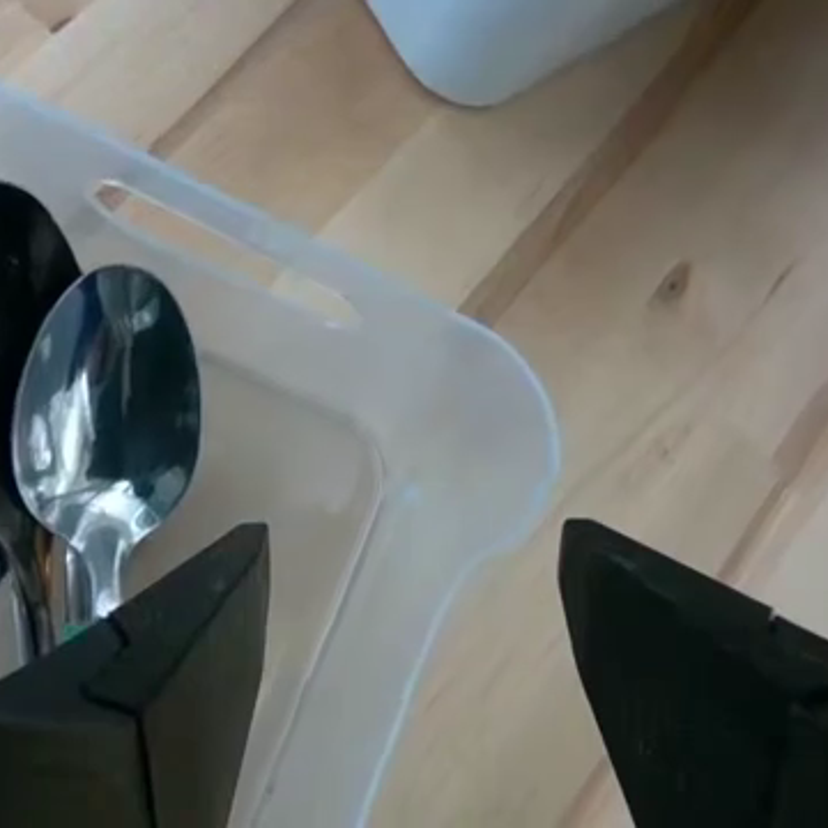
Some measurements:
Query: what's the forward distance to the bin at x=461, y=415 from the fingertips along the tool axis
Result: around 0.106 metres
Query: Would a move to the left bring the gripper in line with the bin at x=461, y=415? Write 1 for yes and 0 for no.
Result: 0
